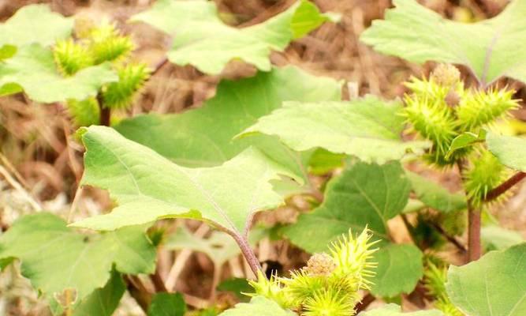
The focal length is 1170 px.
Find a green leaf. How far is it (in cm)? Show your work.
Pixel: (230, 120)
Edges: (124, 136), (339, 90)
Apparent size = sqrt((339 - 124)**2 + (136 - 90)**2) = 220 px
Actual size ~ 10.0 cm
Depth = focal length * actual size / apparent size = 1170 * 10.0 / 220 = 53.2 cm
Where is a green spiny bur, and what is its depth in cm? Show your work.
Pixel: (483, 107)
Edges: (457, 117), (512, 95)
Apparent size = sqrt((512 - 457)**2 + (117 - 95)**2) = 59 px
Actual size ~ 2.3 cm
Depth = focal length * actual size / apparent size = 1170 * 2.3 / 59 = 45.6 cm
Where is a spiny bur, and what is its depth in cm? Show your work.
Pixel: (483, 176)
Edges: (473, 203), (492, 154)
Apparent size = sqrt((492 - 473)**2 + (203 - 154)**2) = 53 px
Actual size ~ 2.1 cm
Depth = focal length * actual size / apparent size = 1170 * 2.1 / 53 = 46.4 cm
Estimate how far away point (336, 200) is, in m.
0.503
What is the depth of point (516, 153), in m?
0.404
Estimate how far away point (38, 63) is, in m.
0.504
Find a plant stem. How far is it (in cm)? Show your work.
Pixel: (471, 223)
Edges: (463, 159), (476, 259)
Apparent size = sqrt((476 - 463)**2 + (259 - 159)**2) = 101 px
Actual size ~ 4.0 cm
Depth = focal length * actual size / apparent size = 1170 * 4.0 / 101 = 46.3 cm
